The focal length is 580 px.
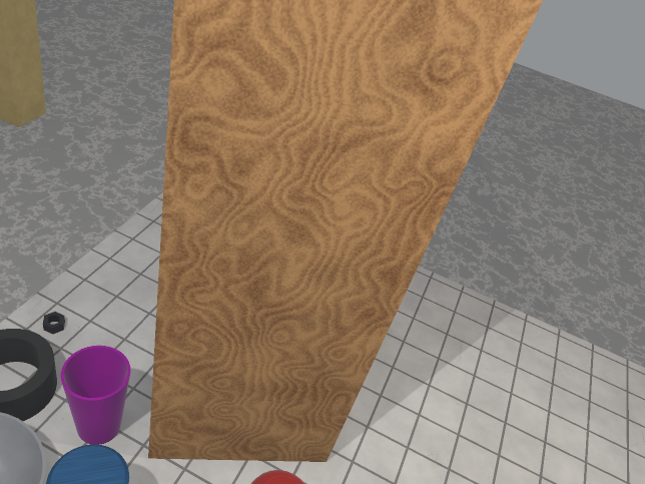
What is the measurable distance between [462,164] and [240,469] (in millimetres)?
457

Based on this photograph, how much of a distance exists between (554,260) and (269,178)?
2533mm

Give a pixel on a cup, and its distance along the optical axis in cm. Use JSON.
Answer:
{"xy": [96, 381], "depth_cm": 66.2}

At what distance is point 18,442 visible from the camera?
0.612m

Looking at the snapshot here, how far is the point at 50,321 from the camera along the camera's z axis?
76.9cm

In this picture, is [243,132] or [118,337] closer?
[243,132]

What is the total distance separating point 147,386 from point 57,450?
130 mm

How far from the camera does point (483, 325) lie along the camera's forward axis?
968 millimetres

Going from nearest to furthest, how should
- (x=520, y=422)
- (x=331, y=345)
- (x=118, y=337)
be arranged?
(x=331, y=345)
(x=118, y=337)
(x=520, y=422)

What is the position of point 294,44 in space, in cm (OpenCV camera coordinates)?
(-1.7, -12.1, 35.5)

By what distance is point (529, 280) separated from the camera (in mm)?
2542

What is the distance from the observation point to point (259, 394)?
23.62 inches

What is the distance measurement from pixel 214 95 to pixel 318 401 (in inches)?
14.63

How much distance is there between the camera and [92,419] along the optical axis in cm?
61.2

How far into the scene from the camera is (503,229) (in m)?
2.791

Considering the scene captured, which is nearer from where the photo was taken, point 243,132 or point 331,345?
point 243,132

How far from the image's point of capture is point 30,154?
2.408 m

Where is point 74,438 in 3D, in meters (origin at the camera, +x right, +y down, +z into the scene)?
(-0.291, 0.231, 0.658)
